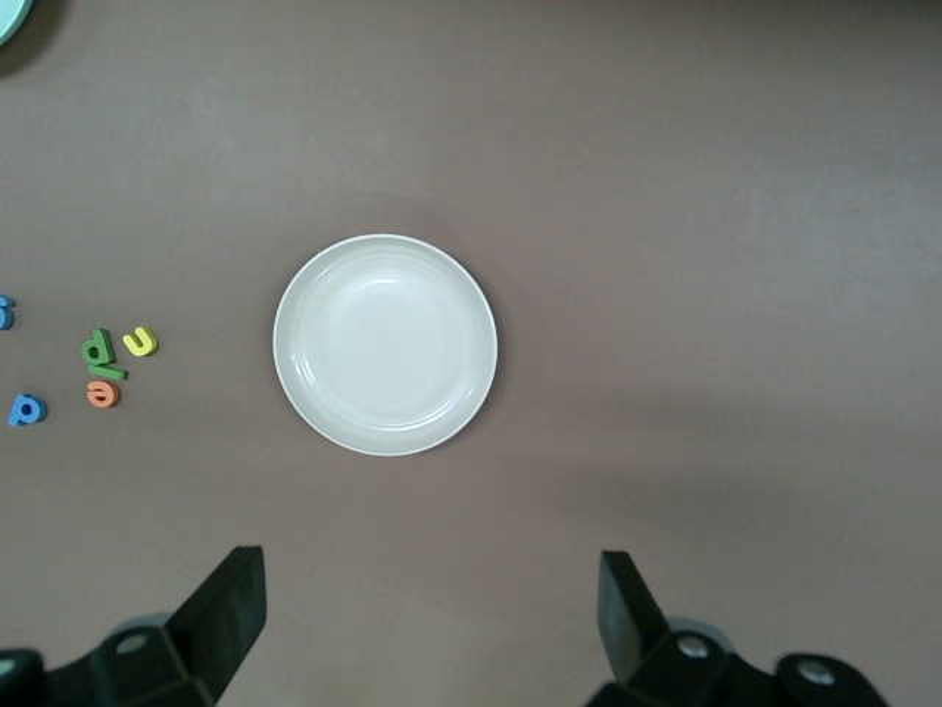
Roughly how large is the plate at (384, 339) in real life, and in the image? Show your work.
Physical size: about 19.9 cm
Edge pixels: (274, 345), (496, 345)
Size in pixels = 496 - 274 = 222 px
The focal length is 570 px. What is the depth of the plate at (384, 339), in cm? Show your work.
Distance = focal length * physical size / size in pixels = 570 * 19.9 / 222 = 51.1 cm
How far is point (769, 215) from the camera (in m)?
0.50
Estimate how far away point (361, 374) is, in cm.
53.0
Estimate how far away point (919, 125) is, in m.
0.49
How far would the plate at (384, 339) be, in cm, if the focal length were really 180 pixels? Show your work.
Distance = focal length * physical size / size in pixels = 180 * 19.9 / 222 = 16.1 cm
